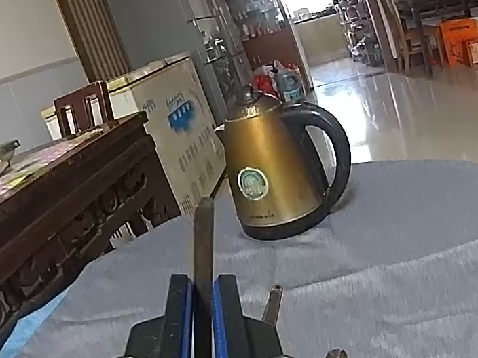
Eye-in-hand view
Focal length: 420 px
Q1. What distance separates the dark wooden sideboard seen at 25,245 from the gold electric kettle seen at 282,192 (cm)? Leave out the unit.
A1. 45.7

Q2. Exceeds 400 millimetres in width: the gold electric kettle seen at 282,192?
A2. No.

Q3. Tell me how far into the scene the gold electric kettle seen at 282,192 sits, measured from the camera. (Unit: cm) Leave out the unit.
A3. 62.3

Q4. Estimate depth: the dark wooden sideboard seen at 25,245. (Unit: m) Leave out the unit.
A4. 0.703

